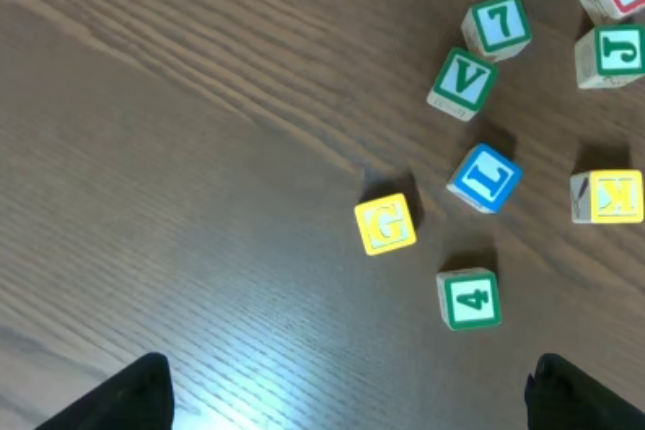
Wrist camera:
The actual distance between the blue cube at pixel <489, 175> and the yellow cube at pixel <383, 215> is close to 0.066 metres.
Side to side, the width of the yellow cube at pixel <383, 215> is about 0.031 metres.
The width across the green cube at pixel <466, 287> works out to 0.034 metres.
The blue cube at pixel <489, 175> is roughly 0.033 metres across.
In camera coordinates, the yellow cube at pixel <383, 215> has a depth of 0.308 metres.
